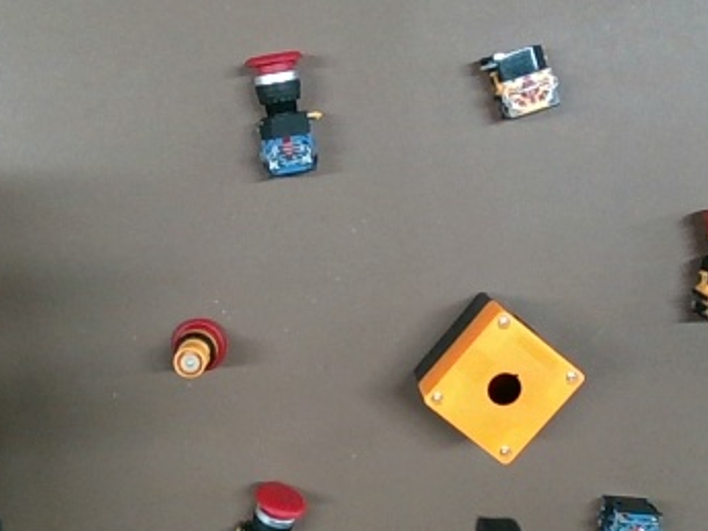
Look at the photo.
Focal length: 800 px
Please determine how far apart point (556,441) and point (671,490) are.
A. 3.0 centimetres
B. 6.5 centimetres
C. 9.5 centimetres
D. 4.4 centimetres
C
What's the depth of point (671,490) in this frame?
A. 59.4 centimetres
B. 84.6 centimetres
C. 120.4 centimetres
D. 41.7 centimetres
A
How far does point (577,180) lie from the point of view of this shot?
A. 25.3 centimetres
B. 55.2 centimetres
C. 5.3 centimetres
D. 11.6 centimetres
B
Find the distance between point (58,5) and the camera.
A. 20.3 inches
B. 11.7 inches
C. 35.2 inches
A
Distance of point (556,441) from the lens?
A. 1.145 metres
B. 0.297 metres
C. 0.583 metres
C
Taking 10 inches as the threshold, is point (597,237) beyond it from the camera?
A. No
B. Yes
B
